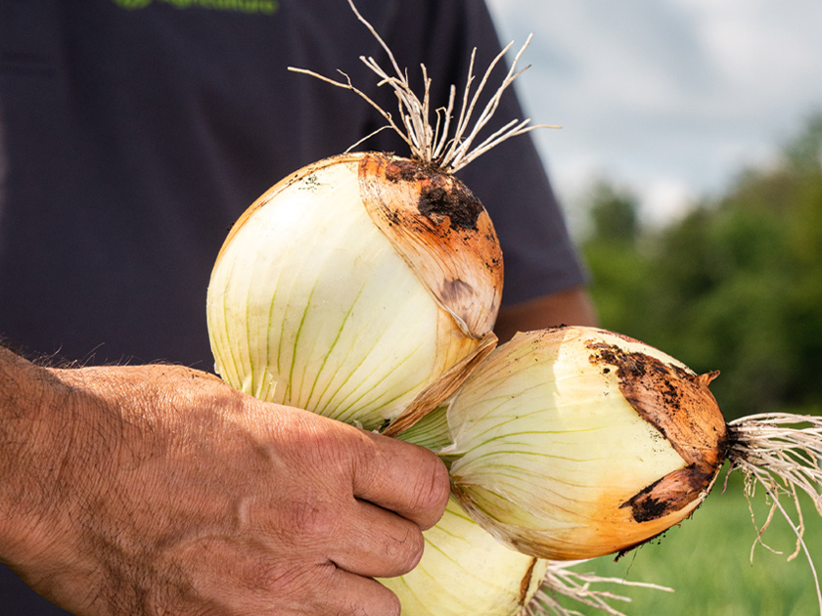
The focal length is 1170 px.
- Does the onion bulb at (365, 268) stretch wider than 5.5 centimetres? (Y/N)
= Y.
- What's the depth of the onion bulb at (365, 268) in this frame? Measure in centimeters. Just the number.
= 35
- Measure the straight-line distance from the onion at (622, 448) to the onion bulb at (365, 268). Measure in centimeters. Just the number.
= 9
